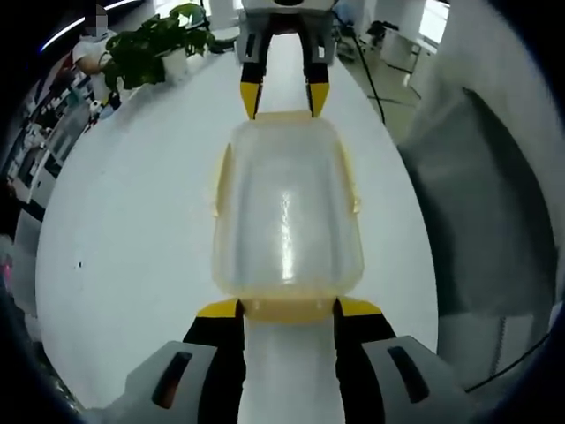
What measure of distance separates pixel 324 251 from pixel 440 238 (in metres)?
0.200

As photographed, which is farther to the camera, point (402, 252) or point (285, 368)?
point (402, 252)

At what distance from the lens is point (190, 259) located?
194mm

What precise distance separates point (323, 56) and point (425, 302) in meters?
0.301

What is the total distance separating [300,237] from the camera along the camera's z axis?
188mm

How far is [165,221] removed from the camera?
21.4cm

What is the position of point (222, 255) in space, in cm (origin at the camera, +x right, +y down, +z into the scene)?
(-7.0, 4.6, 19.3)

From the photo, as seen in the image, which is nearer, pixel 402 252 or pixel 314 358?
pixel 314 358

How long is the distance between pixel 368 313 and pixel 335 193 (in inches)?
5.97

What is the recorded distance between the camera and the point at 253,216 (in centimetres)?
20.1

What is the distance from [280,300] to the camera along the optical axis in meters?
0.110

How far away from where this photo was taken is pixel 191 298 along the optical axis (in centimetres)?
17.5

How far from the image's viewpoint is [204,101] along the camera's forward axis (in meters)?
0.332

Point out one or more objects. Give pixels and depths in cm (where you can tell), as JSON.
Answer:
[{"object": "side latches", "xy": [221, 181]}, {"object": "clear plastic food container", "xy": [287, 216]}, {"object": "white table", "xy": [132, 256], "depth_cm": 19.2}]

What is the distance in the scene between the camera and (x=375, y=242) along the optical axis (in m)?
0.200

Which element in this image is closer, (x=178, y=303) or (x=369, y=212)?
(x=178, y=303)

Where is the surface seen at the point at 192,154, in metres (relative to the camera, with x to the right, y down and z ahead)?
(-0.150, -0.093, 0.262)

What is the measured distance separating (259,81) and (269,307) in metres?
0.202
